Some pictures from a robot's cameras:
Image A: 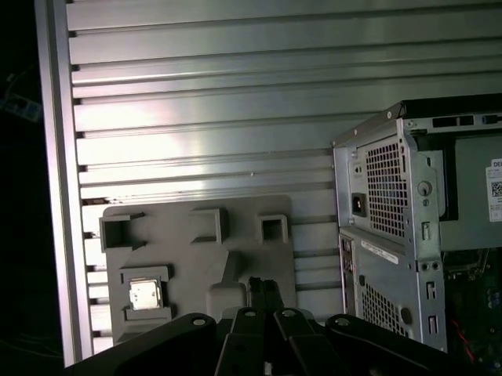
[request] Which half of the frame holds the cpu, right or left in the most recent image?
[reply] left
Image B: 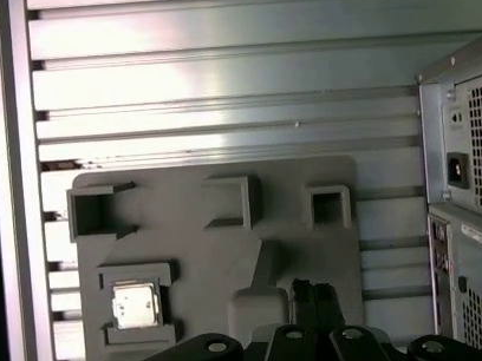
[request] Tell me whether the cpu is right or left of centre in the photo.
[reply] left
